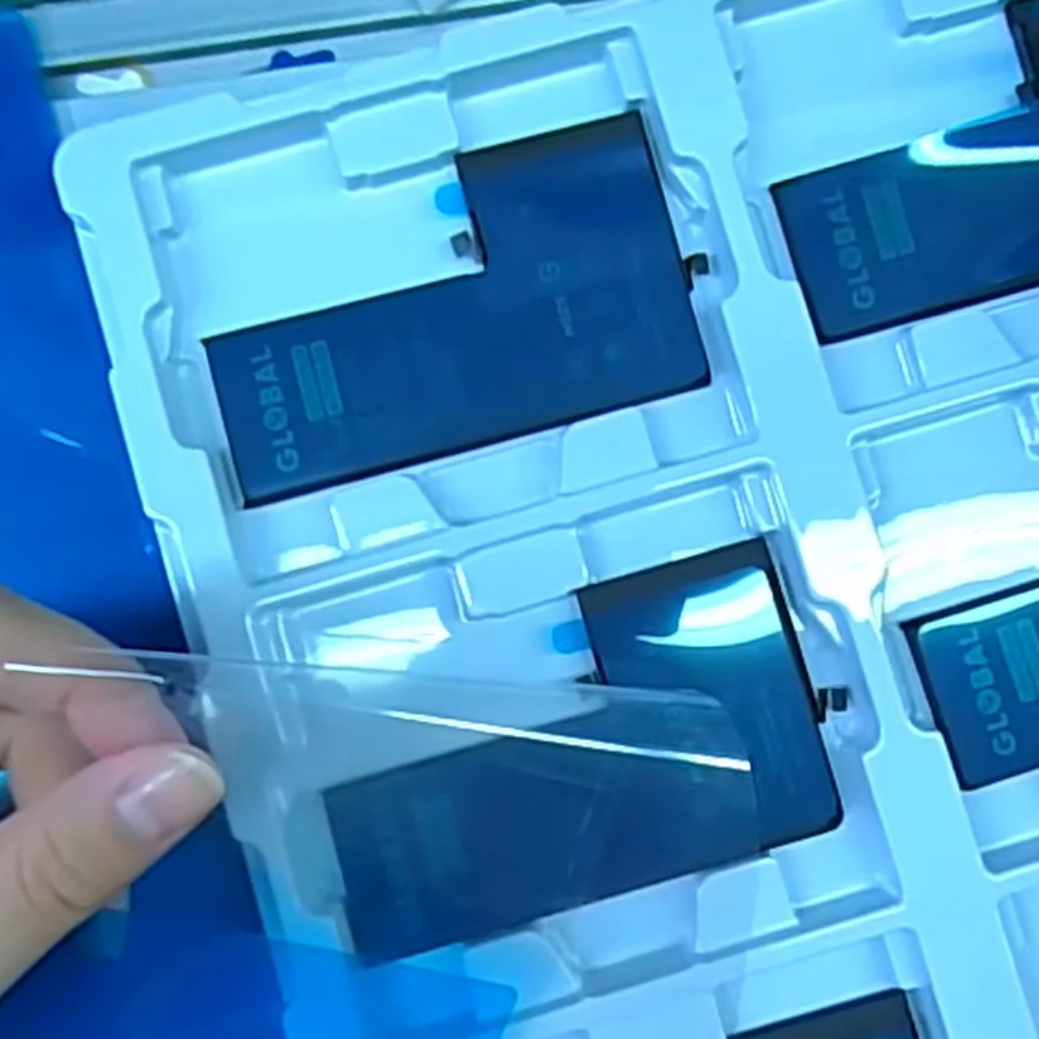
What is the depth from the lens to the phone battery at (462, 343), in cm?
23.4
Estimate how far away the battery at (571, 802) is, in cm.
22.8
